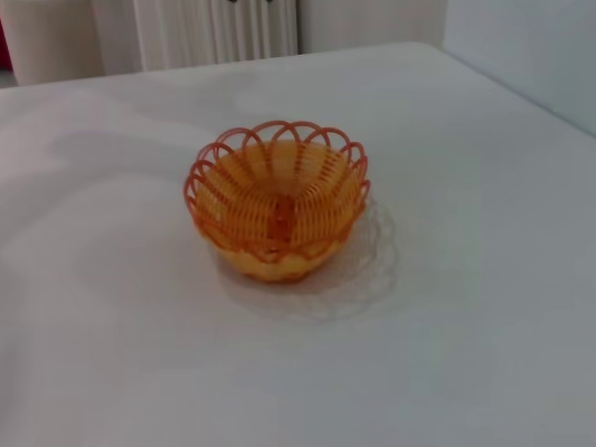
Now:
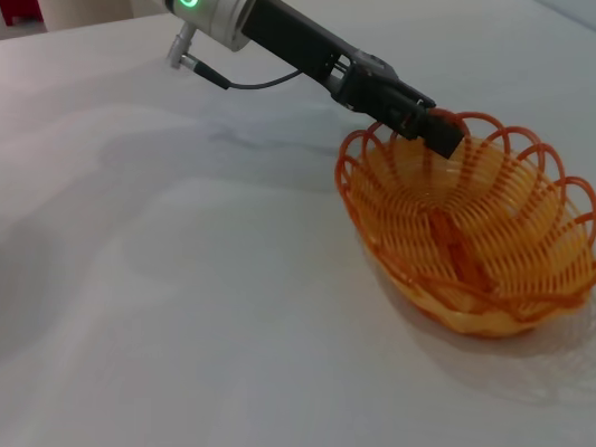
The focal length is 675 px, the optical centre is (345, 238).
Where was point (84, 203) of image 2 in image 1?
[56, 248]
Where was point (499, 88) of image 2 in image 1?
[448, 153]
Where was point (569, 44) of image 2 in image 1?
[513, 115]
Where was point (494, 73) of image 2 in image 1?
[445, 139]
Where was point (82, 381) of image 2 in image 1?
[50, 413]
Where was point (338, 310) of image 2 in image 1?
[295, 350]
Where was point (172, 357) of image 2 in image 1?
[137, 391]
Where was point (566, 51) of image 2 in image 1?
[510, 122]
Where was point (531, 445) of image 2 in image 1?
out of view
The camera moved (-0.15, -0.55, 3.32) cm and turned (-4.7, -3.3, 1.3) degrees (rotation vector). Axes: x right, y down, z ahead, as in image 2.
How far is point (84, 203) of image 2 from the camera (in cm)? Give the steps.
Same point in image 1: (56, 248)
Lens distortion: small
Without the rotation = (56, 248) rotated by (4.7, 3.3, -1.3) degrees = (100, 199)
Parallax in x = 100 - 84 = 16 px
Pixels from centre = 100 - 345 = -245 px
Depth = (focal length * move right - pixels from centre * move ahead) / parallax = (675 * (-0.15) - (-245) * 3.32) / 16 = (-101.25 - (-813.4)) / 16 = 712.15 / 16 = 44.5 cm
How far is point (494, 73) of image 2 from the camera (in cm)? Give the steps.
Same point in image 1: (445, 139)
Lens distortion: small
Without the rotation = (445, 139) rotated by (4.7, 3.3, -1.3) degrees = (484, 78)
Parallax in x = 484 - 494 = -10 px
Pixels from centre = 484 - 345 = 139 px
Depth = (focal length * move right - pixels from centre * move ahead) / parallax = (675 * (-0.15) - 139 * 3.32) / (-10) = (-101.25 - 461.48) / (-10) = -562.73 / (-10) = 56.3 cm
